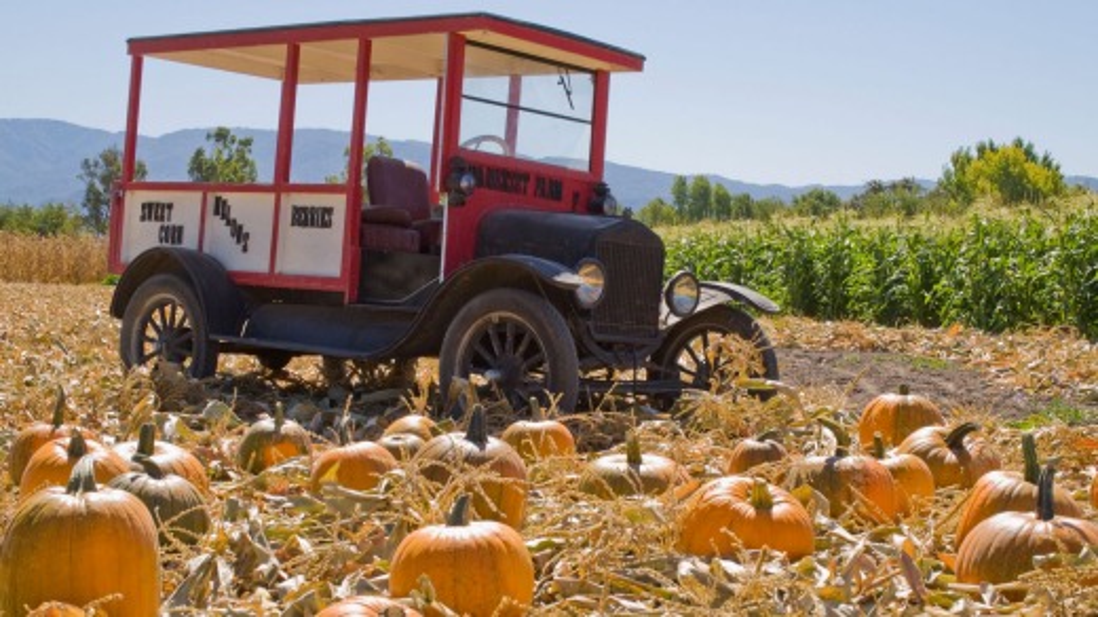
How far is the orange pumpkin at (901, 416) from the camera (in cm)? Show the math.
Opposite edges: (859, 443), (938, 407)
True span ≈ 35.4 cm
Apparent span = √((938 − 859)² + (443 − 407)²) = 87 px
Focal length ≈ 1390 px
Distance from the camera = focal length × true span / apparent span = 1390 × 35.4 / 87 = 565.6 cm
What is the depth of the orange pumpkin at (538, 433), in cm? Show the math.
Opposite edges: (501, 434), (575, 451)
True span ≈ 27.4 cm
Apparent span = √((575 − 501)² + (451 − 434)²) = 76 px
Distance from the camera = focal length × true span / apparent span = 1390 × 27.4 / 76 = 501.1 cm
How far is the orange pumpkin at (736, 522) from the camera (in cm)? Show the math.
Opposite edges: (675, 520), (813, 524)
True span ≈ 35.2 cm
Apparent span = √((813 − 675)² + (524 − 520)²) = 138 px
Distance from the camera = focal length × true span / apparent span = 1390 × 35.2 / 138 = 354.6 cm
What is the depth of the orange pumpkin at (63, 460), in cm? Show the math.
Opposite edges: (18, 487), (128, 464)
True span ≈ 32.3 cm
Apparent span = √((128 − 18)² + (487 − 464)²) = 112 px
Distance from the camera = focal length × true span / apparent span = 1390 × 32.3 / 112 = 400.9 cm
